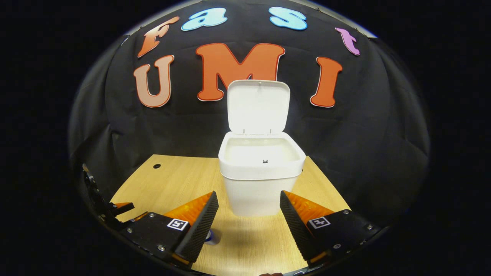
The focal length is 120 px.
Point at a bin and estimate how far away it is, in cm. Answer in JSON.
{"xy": [261, 169], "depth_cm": 23.5}
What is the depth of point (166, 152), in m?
0.67
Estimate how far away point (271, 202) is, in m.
0.30
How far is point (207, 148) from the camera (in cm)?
65.5
